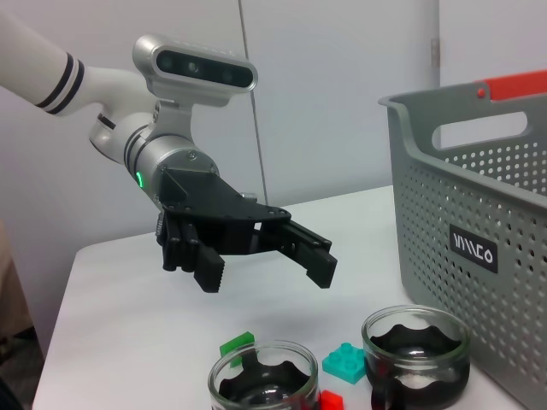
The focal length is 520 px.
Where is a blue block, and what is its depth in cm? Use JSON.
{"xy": [344, 363], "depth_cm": 41.2}
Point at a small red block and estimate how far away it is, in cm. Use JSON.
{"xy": [329, 396], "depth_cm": 37.3}
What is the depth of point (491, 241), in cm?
34.7
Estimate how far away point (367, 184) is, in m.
0.89
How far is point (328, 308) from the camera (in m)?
0.51
